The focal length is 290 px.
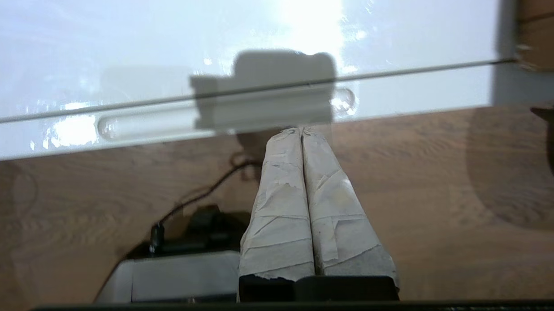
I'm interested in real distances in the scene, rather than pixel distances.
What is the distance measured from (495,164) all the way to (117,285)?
3.003 ft

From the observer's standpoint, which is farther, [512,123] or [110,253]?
[110,253]

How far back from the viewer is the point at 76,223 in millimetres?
809

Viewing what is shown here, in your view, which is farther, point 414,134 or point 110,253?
point 110,253

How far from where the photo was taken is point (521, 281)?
815 millimetres

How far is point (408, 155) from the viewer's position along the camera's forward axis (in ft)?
2.405

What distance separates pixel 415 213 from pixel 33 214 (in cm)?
105.7

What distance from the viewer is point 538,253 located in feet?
2.599

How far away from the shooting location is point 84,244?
32.41 inches

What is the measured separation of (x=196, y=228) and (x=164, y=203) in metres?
0.194

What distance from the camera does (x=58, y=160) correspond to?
2.511 feet

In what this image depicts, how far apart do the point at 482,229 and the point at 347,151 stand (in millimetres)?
435

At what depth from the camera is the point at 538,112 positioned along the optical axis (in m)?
0.695

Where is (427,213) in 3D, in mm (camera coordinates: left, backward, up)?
(-401, -769, -154)

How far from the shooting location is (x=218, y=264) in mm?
541

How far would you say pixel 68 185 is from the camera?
0.783m

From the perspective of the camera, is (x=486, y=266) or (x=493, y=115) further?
(x=486, y=266)

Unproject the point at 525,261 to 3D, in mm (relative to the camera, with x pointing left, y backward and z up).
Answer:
(-690, -798, -293)

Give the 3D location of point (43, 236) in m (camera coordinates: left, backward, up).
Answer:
(0.672, -0.821, -0.232)

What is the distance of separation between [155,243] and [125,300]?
4.98 inches

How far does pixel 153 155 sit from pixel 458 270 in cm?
89.5
